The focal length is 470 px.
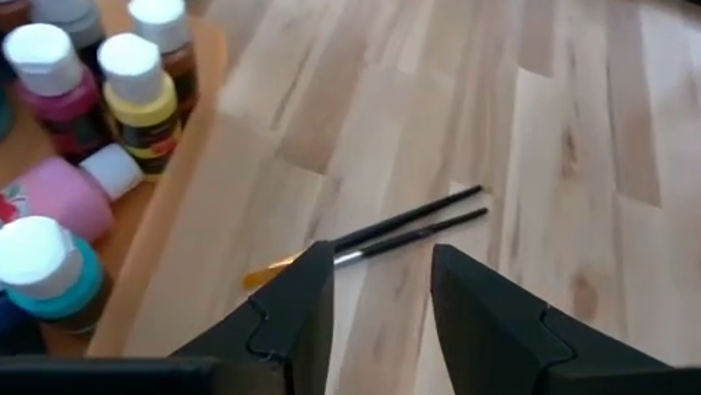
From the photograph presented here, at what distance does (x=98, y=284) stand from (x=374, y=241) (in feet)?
0.55

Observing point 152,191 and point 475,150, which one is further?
point 475,150

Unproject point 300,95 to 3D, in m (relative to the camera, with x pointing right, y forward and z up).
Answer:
(-0.038, 0.353, 0.077)

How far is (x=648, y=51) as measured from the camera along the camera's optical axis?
0.48 meters

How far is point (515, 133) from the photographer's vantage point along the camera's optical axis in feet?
1.26

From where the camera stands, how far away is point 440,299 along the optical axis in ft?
0.32

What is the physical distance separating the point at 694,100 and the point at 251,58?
0.43m

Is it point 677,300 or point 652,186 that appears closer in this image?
point 677,300

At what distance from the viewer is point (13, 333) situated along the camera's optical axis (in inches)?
7.82

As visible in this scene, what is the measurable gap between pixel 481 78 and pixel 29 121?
34.2cm

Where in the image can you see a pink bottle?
(0, 222)

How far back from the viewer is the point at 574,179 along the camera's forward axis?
0.38 metres

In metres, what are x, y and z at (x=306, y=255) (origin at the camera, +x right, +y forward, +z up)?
(-0.009, 0.096, -0.012)

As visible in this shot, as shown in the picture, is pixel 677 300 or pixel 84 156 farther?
pixel 677 300

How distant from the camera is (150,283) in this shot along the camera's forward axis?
0.876 feet

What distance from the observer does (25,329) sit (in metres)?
0.20

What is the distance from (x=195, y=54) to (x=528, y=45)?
0.32 meters

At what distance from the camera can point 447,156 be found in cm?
35.7
